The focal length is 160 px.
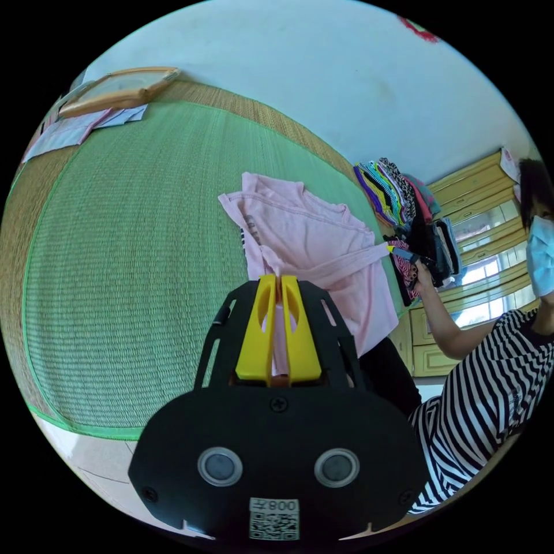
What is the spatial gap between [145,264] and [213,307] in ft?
0.399

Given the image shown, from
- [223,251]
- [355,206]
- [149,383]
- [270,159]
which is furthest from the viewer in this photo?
[355,206]

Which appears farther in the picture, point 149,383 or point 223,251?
point 223,251

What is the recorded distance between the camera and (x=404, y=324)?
4.936 ft

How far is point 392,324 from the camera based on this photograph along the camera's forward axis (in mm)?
562

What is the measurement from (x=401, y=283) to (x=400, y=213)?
470 millimetres

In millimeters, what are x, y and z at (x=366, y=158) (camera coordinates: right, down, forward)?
(653, -947, 923)

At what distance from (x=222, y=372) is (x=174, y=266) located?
20.7 cm

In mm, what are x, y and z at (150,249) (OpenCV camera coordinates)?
(-192, -49, 191)

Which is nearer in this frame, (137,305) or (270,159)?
(137,305)

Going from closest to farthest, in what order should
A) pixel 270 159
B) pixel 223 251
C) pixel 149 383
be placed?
1. pixel 149 383
2. pixel 223 251
3. pixel 270 159

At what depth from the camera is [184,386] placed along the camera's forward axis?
174mm

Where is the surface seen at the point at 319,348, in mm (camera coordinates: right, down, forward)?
(18, 31, 71)

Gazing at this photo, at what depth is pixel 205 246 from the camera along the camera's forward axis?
245 mm

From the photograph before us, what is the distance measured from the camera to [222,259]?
257 millimetres

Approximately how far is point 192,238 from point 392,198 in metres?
1.098

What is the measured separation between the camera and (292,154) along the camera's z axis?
19.08 inches

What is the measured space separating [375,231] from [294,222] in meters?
0.654

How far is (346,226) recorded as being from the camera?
1.784 ft

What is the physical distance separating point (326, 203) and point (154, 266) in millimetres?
525

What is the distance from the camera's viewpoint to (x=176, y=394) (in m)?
0.162

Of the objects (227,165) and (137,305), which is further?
(227,165)

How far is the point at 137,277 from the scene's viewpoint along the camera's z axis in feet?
0.565
